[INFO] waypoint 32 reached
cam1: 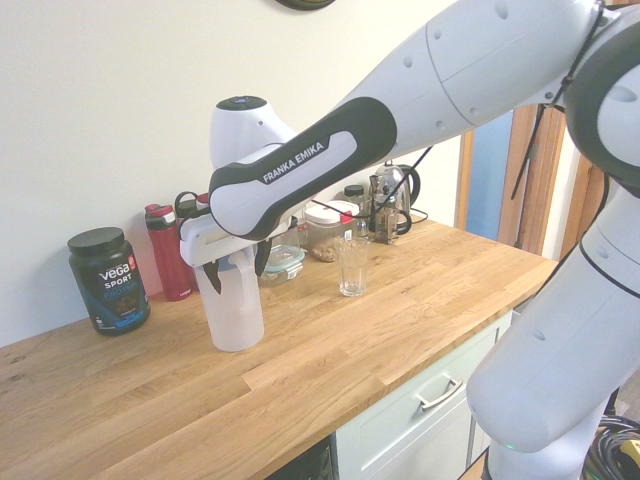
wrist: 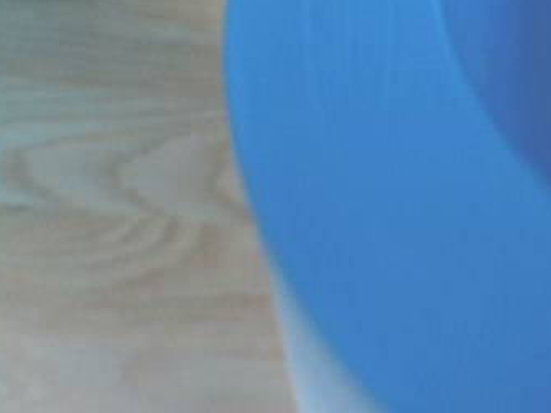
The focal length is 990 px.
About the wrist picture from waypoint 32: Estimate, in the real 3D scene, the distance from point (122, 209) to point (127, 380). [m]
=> Approx. 0.068 m.
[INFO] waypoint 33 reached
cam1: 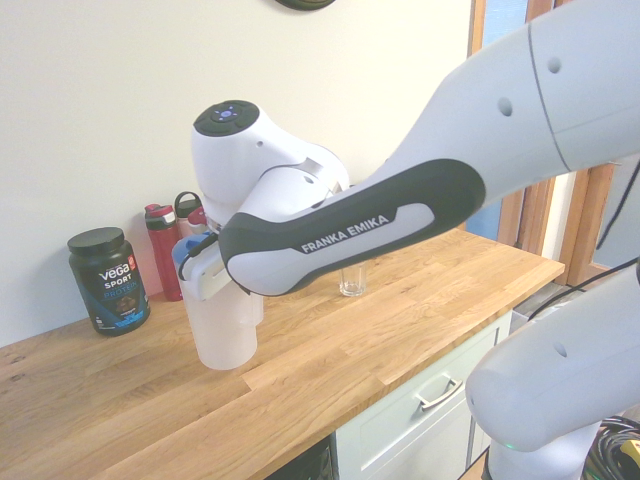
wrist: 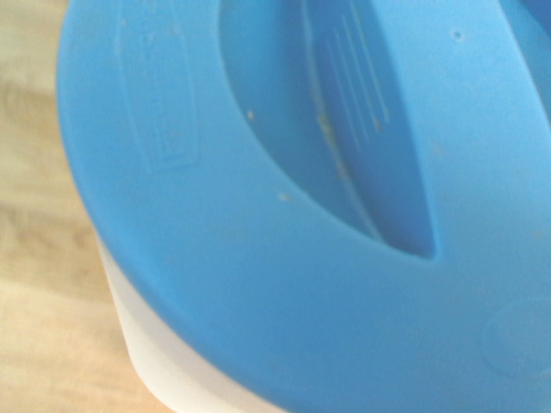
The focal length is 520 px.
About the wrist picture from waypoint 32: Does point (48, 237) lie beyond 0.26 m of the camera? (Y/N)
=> Y.
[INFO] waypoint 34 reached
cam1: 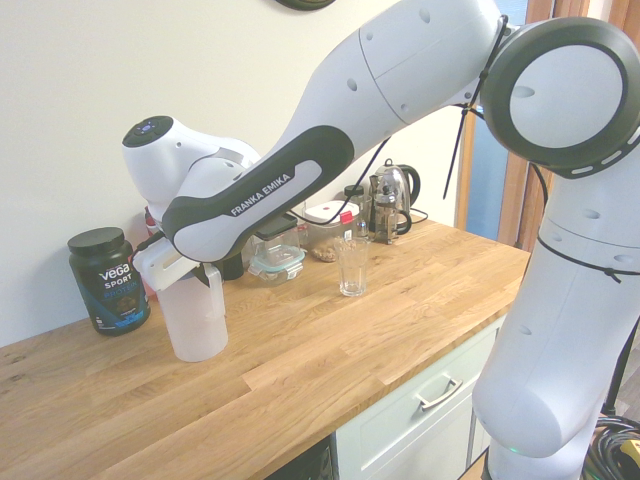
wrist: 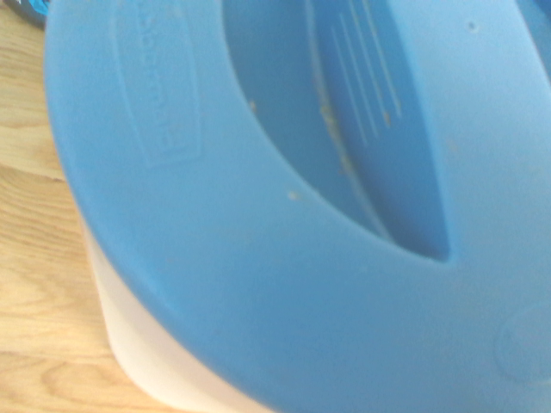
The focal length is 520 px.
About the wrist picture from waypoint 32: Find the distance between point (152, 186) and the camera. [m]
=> Approx. 0.389 m.
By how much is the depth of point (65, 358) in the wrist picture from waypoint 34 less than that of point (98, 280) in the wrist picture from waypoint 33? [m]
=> 0.062 m.
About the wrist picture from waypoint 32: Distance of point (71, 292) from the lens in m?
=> Approx. 0.371 m.
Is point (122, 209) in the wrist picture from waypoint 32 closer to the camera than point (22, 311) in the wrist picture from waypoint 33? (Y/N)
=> N.
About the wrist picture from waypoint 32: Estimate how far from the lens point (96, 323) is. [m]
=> Approx. 0.365 m.
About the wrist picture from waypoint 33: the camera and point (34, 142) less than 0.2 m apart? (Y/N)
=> N.
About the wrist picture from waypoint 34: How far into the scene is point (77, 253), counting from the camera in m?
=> Approx. 0.308 m.
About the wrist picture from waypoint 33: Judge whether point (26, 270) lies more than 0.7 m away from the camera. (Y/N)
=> N.
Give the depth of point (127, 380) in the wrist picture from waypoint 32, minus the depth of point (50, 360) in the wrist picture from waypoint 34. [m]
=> 0.070 m.
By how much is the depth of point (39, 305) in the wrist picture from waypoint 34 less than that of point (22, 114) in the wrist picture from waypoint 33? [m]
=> 0.098 m.
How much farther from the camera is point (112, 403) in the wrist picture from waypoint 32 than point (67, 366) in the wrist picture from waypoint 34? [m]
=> 0.065 m.
